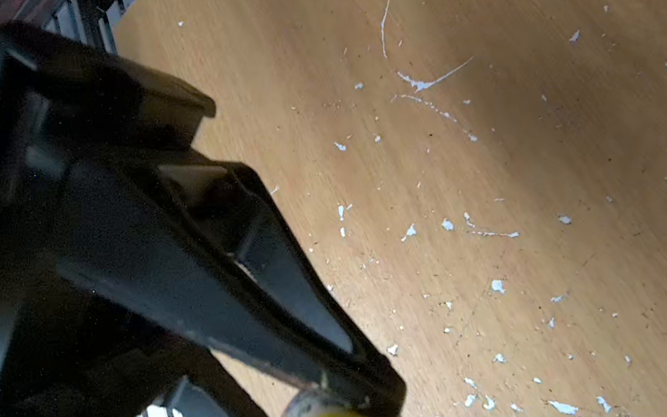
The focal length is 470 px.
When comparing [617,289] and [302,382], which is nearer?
[302,382]

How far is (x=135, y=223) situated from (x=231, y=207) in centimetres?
4.0

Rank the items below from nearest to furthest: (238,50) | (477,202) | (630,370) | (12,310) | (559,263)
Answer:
(12,310)
(630,370)
(559,263)
(477,202)
(238,50)

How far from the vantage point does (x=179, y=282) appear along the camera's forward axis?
0.09 m

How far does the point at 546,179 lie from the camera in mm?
288

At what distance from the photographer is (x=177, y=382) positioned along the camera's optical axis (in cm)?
13.3

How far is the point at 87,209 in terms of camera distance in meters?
0.09

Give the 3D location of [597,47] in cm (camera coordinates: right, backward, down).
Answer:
(15.6, -29.2, -8.7)

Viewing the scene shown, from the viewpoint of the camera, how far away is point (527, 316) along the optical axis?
27.5 cm

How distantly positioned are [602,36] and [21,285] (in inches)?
12.46

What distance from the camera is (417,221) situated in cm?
32.3

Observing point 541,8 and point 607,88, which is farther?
point 541,8

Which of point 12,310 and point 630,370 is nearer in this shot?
point 12,310

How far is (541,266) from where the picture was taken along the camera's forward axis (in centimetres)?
27.7

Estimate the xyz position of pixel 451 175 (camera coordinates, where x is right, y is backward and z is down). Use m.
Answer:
(0.078, -0.318, -0.018)

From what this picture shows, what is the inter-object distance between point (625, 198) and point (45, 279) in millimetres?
280

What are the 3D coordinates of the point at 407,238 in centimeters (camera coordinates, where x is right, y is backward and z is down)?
(5.1, -32.3, 2.1)

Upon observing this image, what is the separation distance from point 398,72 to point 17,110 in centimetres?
29.5

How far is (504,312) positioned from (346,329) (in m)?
0.20

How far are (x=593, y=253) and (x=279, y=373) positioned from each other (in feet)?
0.76

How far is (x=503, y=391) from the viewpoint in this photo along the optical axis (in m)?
0.27

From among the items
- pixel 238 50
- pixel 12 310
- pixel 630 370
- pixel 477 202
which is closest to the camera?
pixel 12 310

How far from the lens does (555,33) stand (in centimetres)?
30.7
